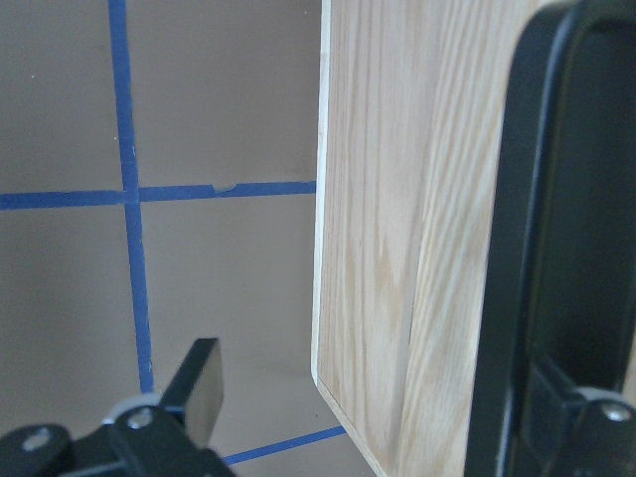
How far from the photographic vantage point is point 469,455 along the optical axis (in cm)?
13.8

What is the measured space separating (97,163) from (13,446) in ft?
0.77

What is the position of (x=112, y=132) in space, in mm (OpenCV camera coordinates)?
(-134, -65, 291)

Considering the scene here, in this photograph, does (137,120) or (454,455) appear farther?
(137,120)

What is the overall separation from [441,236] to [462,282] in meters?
0.02

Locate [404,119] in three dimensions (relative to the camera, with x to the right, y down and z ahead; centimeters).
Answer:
(4.0, -6.0, 23.8)

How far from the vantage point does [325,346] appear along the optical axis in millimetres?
365

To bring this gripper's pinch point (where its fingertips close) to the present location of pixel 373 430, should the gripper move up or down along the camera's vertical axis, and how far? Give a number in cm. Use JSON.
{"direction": "down", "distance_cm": 8.7}

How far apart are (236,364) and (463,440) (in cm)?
20.6

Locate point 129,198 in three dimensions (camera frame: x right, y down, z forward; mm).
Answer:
(-129, -25, 306)

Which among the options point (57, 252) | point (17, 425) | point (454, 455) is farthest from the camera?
point (17, 425)

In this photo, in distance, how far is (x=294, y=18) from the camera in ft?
1.03

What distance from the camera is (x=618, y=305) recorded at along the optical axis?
0.13 m

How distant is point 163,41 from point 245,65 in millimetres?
53

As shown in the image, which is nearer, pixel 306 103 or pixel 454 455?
pixel 454 455

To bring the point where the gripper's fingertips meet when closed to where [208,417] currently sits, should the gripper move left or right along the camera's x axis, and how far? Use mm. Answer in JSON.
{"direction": "left", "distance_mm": 44}

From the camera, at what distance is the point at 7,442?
0.305 ft

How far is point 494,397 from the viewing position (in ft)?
0.42

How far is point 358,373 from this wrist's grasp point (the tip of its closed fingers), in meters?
0.17

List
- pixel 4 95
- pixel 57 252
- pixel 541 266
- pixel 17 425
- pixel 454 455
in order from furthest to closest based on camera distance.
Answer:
pixel 17 425 → pixel 57 252 → pixel 4 95 → pixel 454 455 → pixel 541 266

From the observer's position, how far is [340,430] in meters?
0.44

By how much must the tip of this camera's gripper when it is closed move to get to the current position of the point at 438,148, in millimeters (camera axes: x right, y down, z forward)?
(41, -80, 56)

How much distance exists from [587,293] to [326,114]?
0.24m

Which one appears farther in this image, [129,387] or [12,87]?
[129,387]

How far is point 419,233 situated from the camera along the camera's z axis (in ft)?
0.77

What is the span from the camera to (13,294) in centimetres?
29.5

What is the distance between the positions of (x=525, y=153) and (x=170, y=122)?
0.25 m
